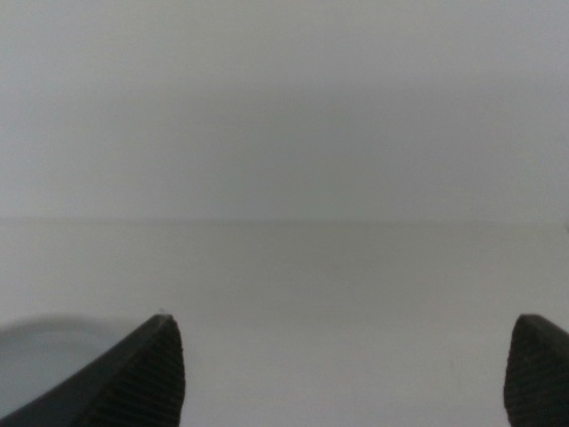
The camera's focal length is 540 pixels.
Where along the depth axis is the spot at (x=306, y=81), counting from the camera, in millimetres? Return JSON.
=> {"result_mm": 570}
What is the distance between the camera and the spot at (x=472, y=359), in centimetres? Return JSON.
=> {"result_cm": 44.0}
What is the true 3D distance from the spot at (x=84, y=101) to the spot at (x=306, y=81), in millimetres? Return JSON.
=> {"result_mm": 256}
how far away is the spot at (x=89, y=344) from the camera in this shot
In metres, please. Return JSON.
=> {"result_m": 0.487}
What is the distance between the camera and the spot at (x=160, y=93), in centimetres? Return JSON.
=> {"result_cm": 60.4}
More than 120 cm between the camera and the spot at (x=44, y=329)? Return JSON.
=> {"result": false}
